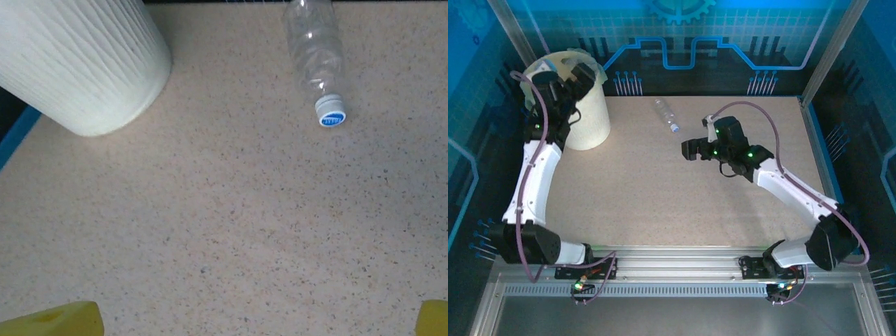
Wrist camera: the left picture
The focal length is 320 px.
- finger-to-bin at pixel (82,66) gap: 43cm
- the loose bottle at pixel (316,49) vertical offset from gripper line, tool frame: up by 7cm
- sideways alignment to the loose bottle at pixel (316,49): right by 7cm
- the loose bottle at pixel (316,49) depth along approach from fingertips: 32cm
